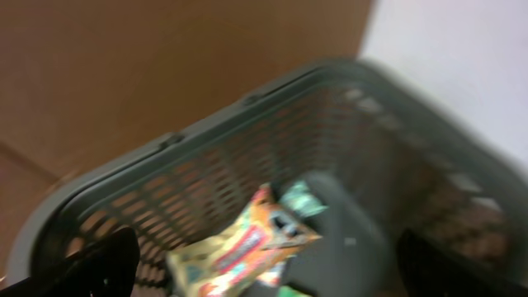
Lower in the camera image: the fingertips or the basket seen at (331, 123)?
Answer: In the camera image, the fingertips appear lower than the basket seen at (331, 123).
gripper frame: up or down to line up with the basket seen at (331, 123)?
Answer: Go down.
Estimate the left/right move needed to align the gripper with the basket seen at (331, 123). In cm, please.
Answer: Something like 10.4 centimeters to the right.
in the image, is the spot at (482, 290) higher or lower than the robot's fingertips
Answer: The spot at (482, 290) is lower in the image.
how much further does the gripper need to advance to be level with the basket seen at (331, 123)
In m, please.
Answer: 0.332 meters ahead.
